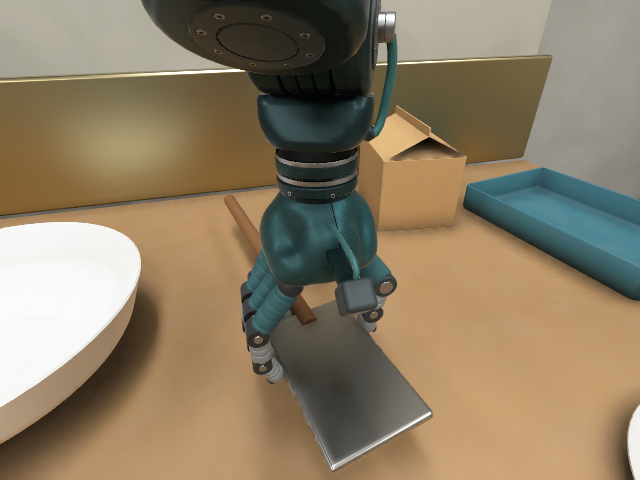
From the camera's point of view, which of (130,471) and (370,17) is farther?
(130,471)

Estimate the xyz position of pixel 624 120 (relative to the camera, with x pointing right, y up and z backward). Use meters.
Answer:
(1.961, 0.769, -2.241)

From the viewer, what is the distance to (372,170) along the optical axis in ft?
2.080

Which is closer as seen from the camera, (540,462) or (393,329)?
(540,462)

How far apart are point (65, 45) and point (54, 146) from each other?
609 mm

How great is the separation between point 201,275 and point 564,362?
18.70 inches

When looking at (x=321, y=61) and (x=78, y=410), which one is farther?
(x=78, y=410)

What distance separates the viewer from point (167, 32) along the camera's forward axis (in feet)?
0.427

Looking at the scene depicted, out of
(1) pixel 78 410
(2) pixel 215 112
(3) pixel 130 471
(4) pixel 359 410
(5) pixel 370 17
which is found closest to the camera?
(5) pixel 370 17

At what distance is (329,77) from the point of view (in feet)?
0.642

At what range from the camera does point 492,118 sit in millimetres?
860

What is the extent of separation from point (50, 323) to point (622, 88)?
9.610 feet

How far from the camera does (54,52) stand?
1.039m

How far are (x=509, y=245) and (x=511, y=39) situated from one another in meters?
1.195

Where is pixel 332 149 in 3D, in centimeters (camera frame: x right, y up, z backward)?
(0.8, 5.7, -21.8)

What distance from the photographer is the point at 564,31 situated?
1838mm

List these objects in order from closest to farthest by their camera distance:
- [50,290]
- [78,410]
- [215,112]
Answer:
[78,410] → [50,290] → [215,112]

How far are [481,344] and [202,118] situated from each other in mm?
630

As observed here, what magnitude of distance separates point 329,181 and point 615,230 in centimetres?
63.6

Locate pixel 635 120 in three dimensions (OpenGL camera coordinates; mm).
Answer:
(2052, 777, -2264)

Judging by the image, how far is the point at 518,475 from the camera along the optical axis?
0.286 m

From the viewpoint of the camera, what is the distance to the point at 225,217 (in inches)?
26.86

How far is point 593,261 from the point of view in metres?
0.491
